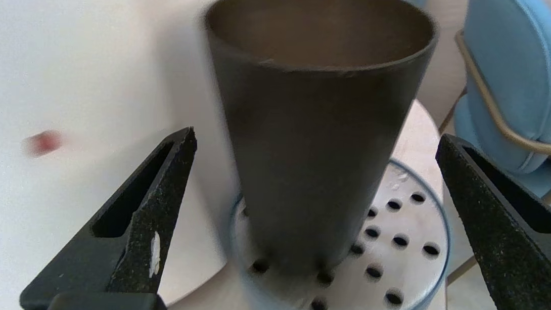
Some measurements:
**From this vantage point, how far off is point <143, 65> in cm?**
It's 11.2 centimetres away.

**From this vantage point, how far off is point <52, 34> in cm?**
It's 9.3 centimetres away.

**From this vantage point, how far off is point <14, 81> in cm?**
It's 9.4 centimetres away.

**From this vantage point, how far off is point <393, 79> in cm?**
It's 8.8 centimetres away.

